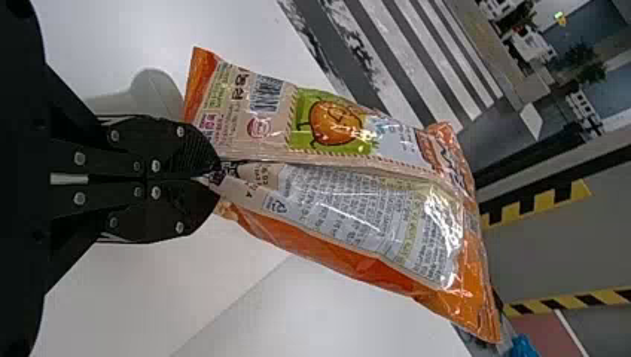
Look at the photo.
[INFO] sensor-to-point [471, 162] distance: 9.9 ft
[INFO] sensor-to-point [612, 223] distance: 5.5 ft
[INFO] sensor-to-point [548, 228] distance: 6.2 ft
[INFO] sensor-to-point [610, 186] distance: 5.4 ft
[INFO] sensor-to-point [487, 179] distance: 6.5 ft
